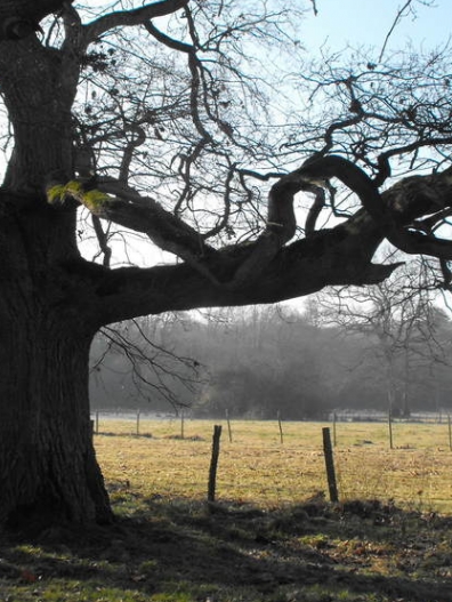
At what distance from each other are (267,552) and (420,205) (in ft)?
14.4

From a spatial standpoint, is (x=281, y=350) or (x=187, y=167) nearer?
(x=187, y=167)

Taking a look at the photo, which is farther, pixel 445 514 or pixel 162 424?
pixel 162 424

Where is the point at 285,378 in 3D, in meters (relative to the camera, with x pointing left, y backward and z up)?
(-4.27, -67.48, -5.55)

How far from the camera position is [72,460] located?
1178cm

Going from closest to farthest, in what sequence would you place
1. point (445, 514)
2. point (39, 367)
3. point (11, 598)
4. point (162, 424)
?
1. point (11, 598)
2. point (39, 367)
3. point (445, 514)
4. point (162, 424)

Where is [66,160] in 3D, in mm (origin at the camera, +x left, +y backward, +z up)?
(2117, -12389, 1867)

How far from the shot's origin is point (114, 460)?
2877 centimetres

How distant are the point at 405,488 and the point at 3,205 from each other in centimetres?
1328

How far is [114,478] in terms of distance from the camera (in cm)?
2145

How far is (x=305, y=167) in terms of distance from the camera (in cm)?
1056

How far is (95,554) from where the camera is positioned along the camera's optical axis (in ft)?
33.9

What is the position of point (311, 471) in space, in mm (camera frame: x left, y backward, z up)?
(-2343, -26128, -4697)

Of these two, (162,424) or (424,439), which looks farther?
(162,424)

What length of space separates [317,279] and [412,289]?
189 cm

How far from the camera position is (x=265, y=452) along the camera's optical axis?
34.3m

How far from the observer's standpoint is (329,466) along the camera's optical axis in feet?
55.2

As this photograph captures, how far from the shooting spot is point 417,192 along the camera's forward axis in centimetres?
1089

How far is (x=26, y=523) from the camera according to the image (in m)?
11.2

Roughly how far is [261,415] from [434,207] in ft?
187

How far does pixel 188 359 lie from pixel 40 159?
11.8 feet

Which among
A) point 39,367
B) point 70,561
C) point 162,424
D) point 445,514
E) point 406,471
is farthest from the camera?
point 162,424

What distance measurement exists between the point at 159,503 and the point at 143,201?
6.48m
